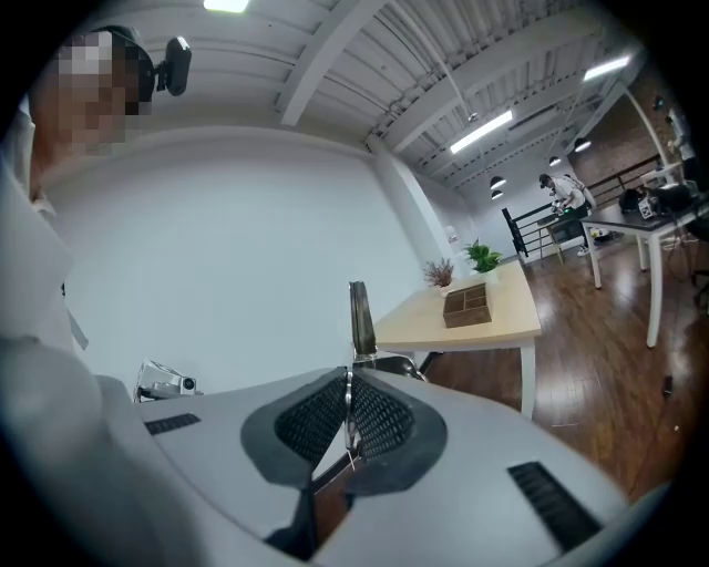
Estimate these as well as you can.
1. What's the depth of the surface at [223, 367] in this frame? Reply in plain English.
0.64 meters.
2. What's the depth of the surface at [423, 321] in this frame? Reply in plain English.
0.87 meters.
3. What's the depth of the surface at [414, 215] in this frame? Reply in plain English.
1.92 meters.
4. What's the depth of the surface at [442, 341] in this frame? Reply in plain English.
0.60 meters.
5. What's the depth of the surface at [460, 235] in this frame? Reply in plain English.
3.63 meters.
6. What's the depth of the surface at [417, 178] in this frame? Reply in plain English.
2.86 meters.
